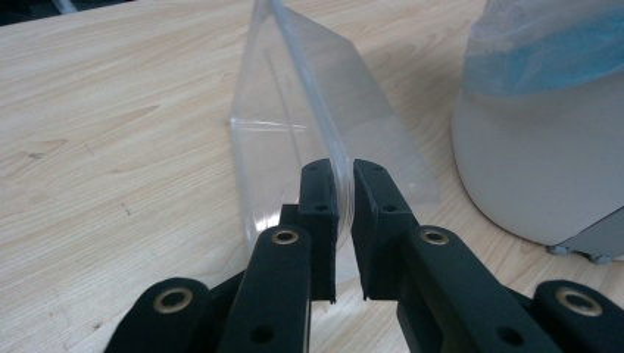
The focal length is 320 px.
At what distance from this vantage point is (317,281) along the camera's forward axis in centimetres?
8.2

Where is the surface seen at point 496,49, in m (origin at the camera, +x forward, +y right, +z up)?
(0.180, 0.105, 0.073)

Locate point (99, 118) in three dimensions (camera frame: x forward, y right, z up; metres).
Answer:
(0.259, -0.174, 0.048)

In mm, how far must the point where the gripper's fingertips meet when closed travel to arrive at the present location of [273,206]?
118

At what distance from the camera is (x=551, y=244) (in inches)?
8.58

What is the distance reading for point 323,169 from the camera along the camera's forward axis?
0.104 meters

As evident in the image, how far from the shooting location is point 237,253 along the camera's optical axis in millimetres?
202

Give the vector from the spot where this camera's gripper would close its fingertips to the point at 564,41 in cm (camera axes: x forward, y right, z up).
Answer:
(3.0, 10.4, 6.8)

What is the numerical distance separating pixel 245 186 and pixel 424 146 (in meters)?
0.159

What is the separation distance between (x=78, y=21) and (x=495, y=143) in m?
0.427

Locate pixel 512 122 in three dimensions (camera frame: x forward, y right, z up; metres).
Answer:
(0.194, 0.123, 0.033)

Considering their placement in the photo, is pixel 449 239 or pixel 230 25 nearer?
pixel 449 239

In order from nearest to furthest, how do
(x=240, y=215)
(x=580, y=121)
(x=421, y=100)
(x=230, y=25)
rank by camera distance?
1. (x=580, y=121)
2. (x=240, y=215)
3. (x=421, y=100)
4. (x=230, y=25)

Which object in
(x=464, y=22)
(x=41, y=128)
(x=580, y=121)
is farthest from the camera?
(x=464, y=22)

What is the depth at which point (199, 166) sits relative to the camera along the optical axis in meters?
0.240

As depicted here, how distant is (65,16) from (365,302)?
425mm

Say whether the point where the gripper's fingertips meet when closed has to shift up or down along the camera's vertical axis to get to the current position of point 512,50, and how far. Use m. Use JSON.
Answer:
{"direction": "up", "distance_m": 0.074}

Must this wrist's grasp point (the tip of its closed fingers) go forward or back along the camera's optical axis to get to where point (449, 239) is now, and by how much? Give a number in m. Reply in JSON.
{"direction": "back", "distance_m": 0.041}

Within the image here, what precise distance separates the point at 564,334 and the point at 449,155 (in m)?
0.242

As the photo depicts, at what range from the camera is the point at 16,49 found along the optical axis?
30.4 centimetres

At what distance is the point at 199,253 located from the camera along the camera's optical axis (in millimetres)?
200

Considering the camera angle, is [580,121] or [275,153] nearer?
[580,121]

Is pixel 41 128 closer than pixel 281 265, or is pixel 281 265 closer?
pixel 281 265

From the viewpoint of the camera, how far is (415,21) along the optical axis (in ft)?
1.409

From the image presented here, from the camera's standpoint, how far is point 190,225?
0.691 feet

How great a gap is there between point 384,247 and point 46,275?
0.203 meters

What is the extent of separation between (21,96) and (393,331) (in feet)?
1.117
